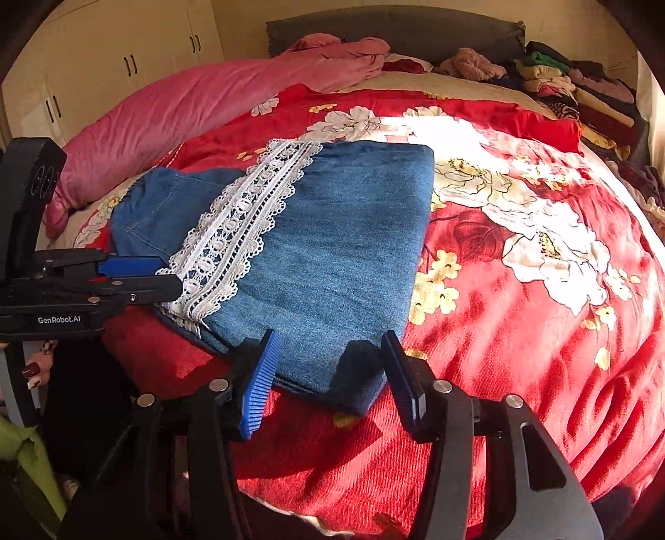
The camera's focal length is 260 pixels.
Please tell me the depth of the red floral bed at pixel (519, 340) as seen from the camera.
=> 11.6 cm
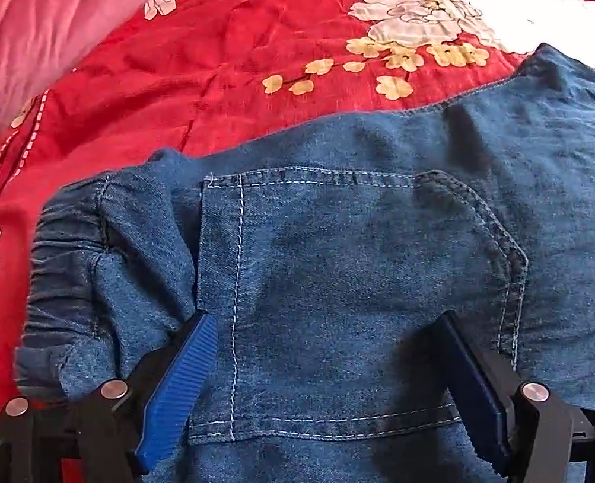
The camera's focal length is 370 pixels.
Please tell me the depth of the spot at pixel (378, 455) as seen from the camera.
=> 8.8 cm
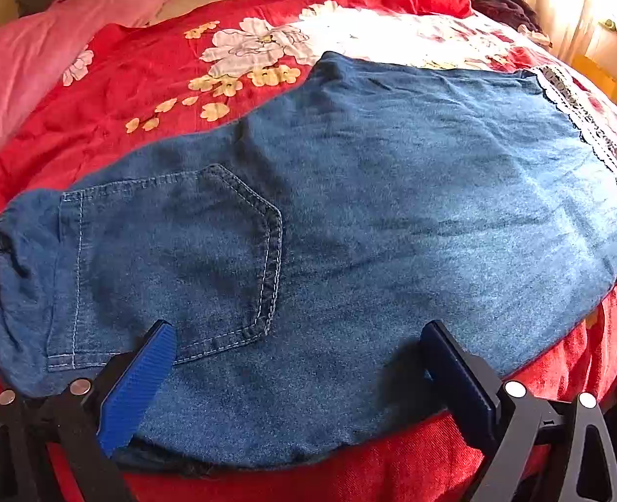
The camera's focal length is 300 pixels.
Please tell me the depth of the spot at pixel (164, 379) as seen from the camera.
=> 9.2 cm
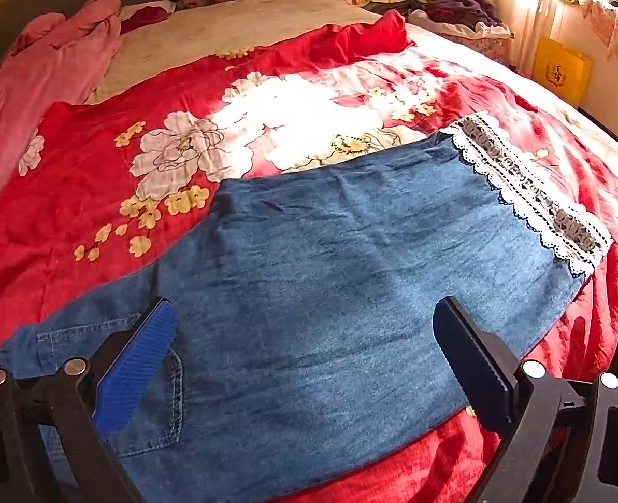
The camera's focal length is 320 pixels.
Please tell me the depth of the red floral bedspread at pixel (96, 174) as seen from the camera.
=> 31.1 cm
